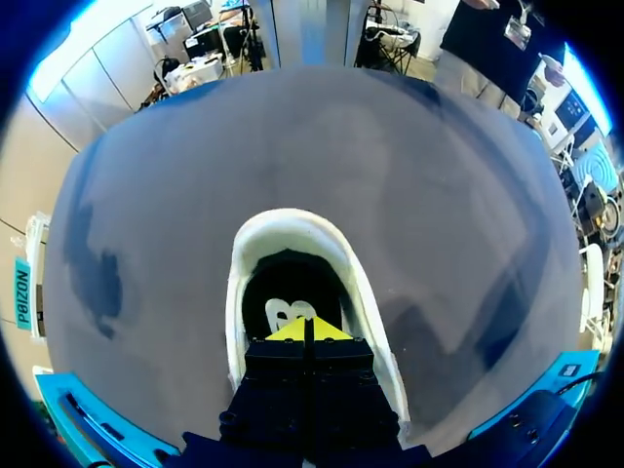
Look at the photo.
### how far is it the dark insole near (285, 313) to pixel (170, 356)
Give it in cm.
18.1 cm

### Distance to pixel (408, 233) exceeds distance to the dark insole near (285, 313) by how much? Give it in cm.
9.2 cm

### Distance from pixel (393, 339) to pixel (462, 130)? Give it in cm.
35.6 cm

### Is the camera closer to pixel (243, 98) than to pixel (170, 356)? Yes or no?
no

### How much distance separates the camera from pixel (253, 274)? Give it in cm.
10.3 cm

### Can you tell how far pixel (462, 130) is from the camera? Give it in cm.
25.2 cm

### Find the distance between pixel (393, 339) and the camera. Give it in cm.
17.0 cm

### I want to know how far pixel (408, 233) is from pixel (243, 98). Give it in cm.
31.9 cm

